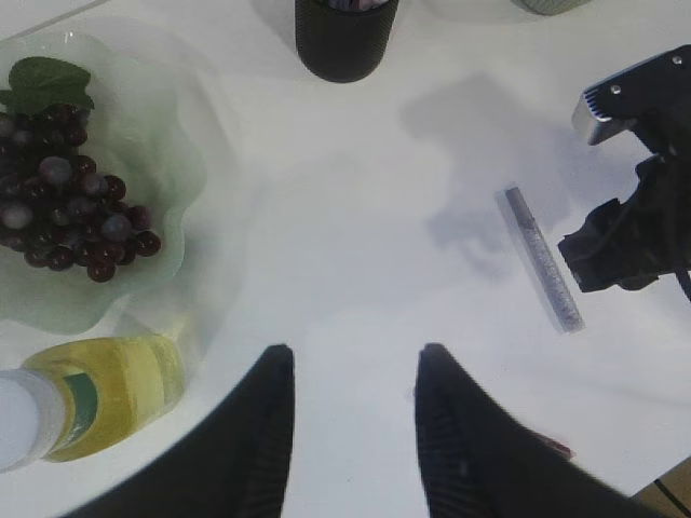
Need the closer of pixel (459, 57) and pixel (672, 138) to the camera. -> From the camera's viewpoint, the closer of pixel (459, 57) and pixel (672, 138) is pixel (672, 138).
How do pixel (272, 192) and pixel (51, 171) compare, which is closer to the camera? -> Of pixel (51, 171) and pixel (272, 192), the one nearer the lens is pixel (51, 171).
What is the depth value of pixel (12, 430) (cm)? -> Pixel (12, 430) appears at a camera distance of 21.2 cm.
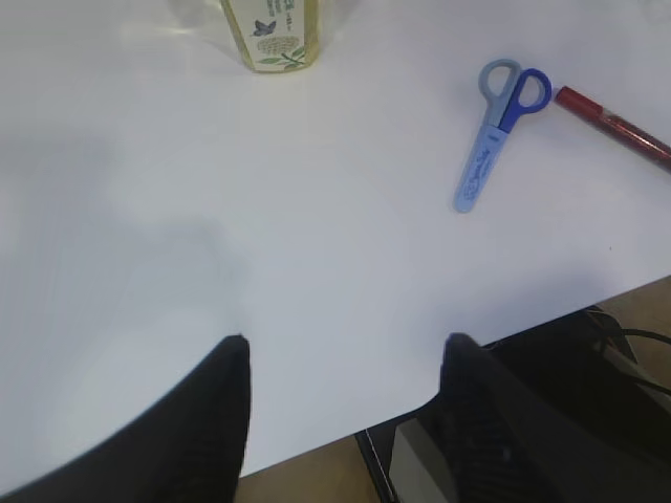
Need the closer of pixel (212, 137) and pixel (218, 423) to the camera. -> From the camera's viewpoint, the closer of pixel (212, 137) and pixel (218, 423) is pixel (218, 423).
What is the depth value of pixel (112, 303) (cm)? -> Pixel (112, 303) appears at a camera distance of 37.4 cm.
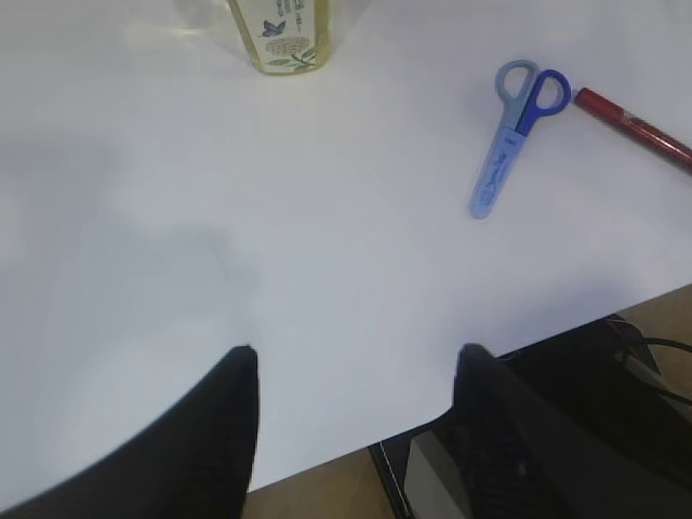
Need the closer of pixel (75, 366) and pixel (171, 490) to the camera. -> From the camera's viewpoint, the closer of pixel (75, 366) and pixel (171, 490) is pixel (171, 490).
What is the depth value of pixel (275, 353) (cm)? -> Pixel (275, 353) appears at a camera distance of 37.4 cm.
